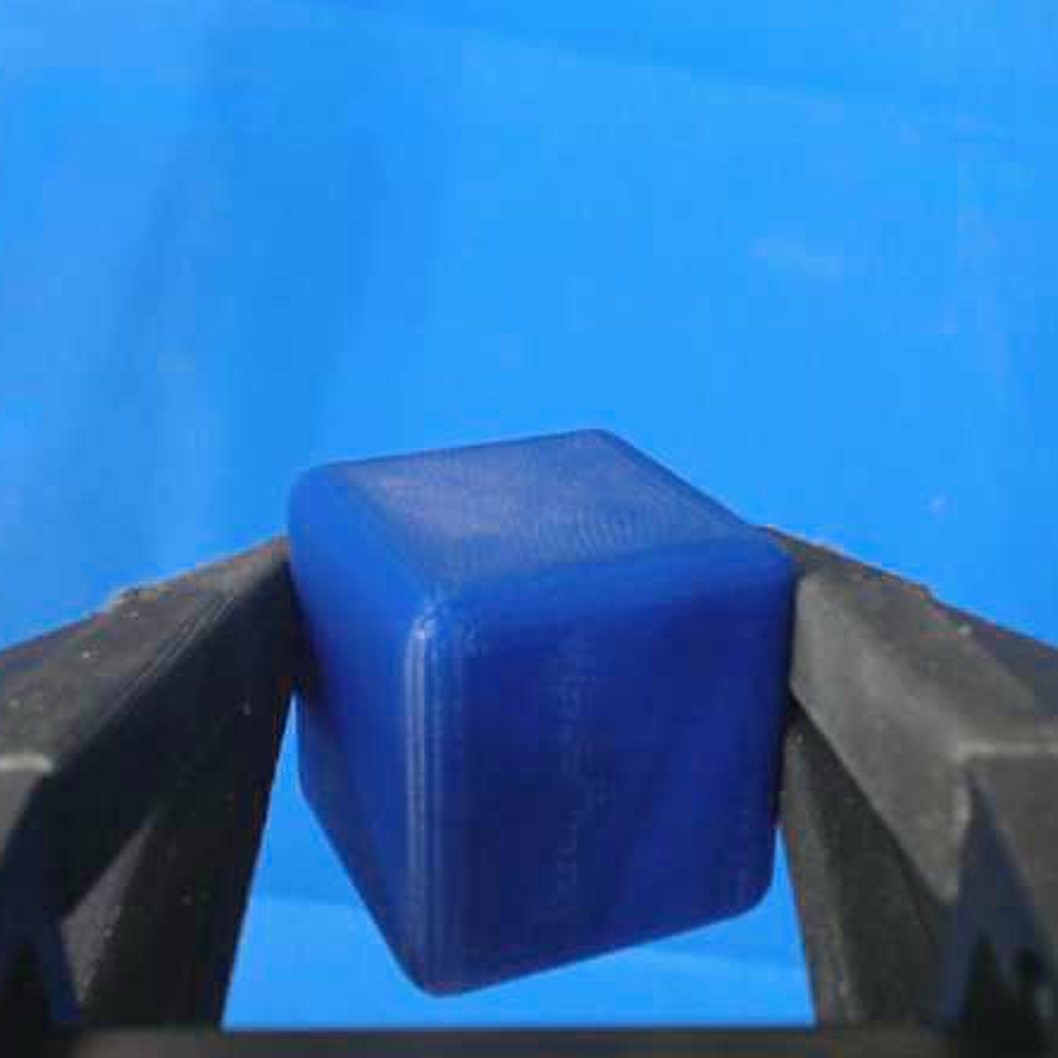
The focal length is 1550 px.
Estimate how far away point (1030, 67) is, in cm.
51.5
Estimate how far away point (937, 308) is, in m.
0.473
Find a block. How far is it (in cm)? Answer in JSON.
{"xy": [534, 704], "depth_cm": 12.4}
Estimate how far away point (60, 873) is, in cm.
8.9
